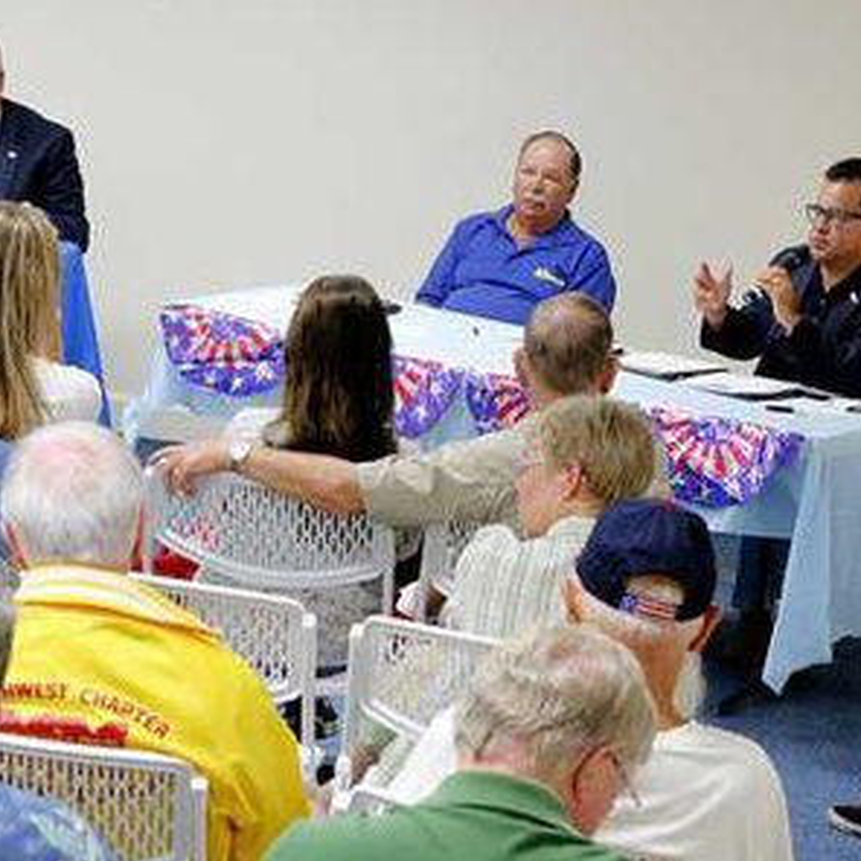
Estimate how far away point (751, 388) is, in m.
5.727
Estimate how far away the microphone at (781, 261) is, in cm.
615.6
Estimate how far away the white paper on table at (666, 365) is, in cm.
587.9
